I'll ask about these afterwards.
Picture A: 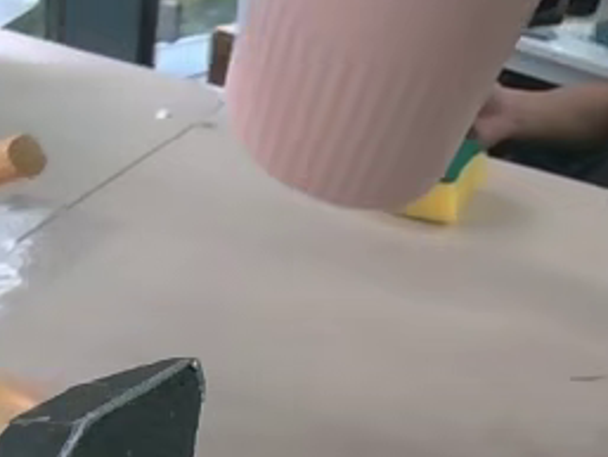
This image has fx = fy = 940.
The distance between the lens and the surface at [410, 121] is 26.9 centimeters.
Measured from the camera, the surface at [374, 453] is 33.2 centimeters away.
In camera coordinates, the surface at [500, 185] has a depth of 64.7 centimeters.
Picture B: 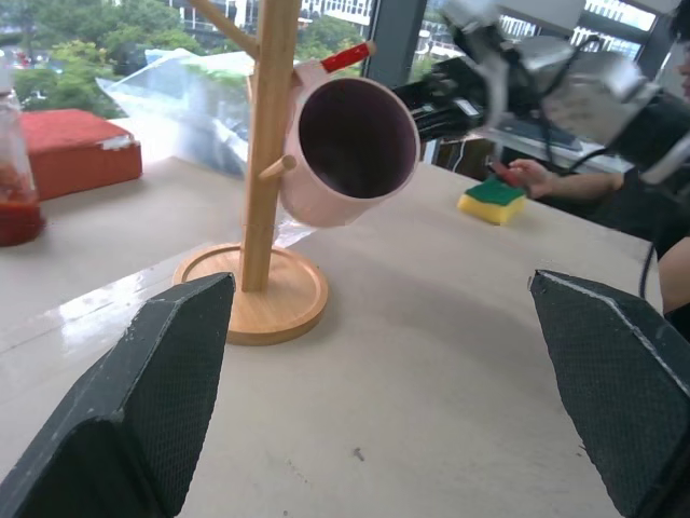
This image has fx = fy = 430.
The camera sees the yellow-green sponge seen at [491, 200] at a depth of 58.9 centimeters.
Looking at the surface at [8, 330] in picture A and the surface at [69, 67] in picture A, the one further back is the surface at [69, 67] in picture A.
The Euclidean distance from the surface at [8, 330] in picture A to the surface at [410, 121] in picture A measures 19.4 centimeters.
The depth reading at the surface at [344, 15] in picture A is 25.0 centimeters.
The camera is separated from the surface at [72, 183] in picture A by 52.7 centimeters.
